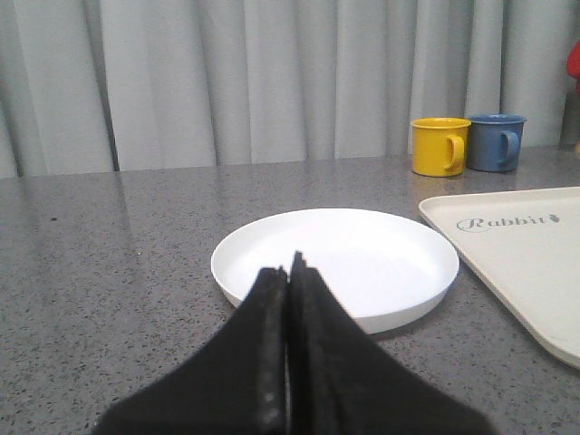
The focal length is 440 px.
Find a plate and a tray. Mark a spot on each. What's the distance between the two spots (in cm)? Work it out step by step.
Plate: pixel (385, 265), depth ≈ 36.5 cm
Tray: pixel (517, 237), depth ≈ 39.3 cm
Difference across the image ≈ 12.2 cm
Depth difference = 39.3 − 36.5 = 2.8 cm
Distance = √(difference across the image² + depth difference²) = √(12.2² + 2.8²) = 12.5 cm
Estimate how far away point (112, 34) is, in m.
0.650
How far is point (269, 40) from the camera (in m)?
0.668
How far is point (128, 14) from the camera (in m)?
0.644
